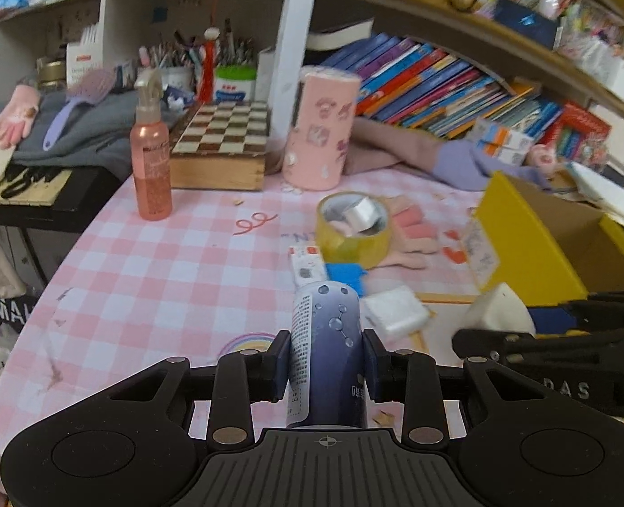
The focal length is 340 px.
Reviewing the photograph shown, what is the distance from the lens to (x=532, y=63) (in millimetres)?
626

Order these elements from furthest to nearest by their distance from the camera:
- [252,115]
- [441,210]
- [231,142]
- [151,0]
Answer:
[151,0] > [252,115] > [441,210] > [231,142]

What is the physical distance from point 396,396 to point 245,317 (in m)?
0.202

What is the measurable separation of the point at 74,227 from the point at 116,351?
219 millimetres

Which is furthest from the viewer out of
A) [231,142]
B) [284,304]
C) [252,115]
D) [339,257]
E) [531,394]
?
[252,115]

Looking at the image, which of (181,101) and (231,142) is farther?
(181,101)

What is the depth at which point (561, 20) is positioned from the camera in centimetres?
45.4

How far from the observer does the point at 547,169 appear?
60.4 cm

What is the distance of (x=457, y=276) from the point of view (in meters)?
0.370

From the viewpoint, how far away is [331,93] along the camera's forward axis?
14.71 inches

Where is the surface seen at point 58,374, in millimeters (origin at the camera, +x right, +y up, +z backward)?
(-203, -94, -197)

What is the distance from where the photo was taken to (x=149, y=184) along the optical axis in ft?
1.071

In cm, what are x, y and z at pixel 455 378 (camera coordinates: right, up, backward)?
(4.1, -3.7, -8.6)

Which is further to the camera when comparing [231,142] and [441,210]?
[441,210]

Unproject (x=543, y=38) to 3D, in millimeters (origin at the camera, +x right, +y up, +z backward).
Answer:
(461, 442, -453)

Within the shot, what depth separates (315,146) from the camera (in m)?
0.419

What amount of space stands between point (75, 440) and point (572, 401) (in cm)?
11.3

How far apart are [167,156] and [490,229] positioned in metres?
0.370

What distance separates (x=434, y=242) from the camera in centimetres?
39.8

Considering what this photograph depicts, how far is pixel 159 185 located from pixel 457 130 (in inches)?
24.18

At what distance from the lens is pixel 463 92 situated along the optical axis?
60.6 centimetres

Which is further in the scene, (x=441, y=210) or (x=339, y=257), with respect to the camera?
(x=441, y=210)

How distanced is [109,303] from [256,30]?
0.724 metres
